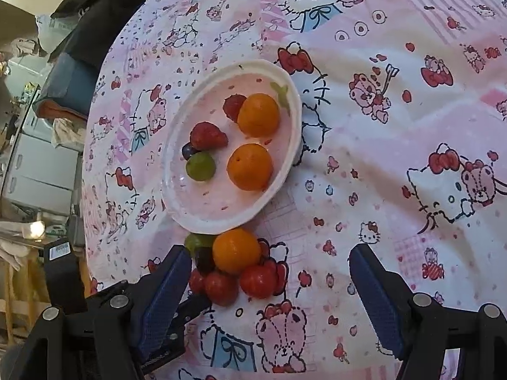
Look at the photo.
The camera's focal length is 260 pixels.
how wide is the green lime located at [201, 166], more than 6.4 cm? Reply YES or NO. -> NO
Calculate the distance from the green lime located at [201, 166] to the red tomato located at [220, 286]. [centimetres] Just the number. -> 13.1
